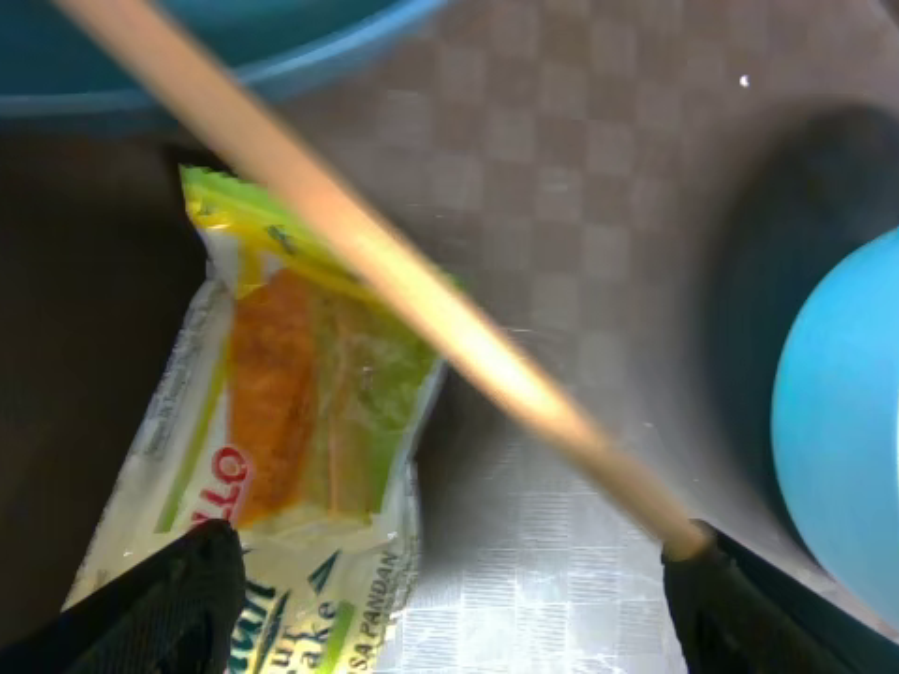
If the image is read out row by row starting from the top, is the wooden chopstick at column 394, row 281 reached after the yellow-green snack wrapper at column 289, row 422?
No

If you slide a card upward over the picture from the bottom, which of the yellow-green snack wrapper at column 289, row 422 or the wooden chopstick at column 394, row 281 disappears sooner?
The yellow-green snack wrapper

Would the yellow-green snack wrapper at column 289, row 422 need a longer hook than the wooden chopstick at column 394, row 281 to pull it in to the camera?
Yes

